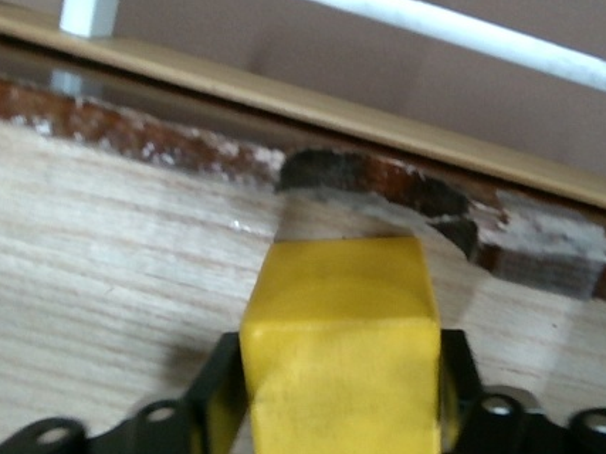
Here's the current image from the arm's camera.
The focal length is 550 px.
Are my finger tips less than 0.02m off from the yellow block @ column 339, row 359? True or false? False
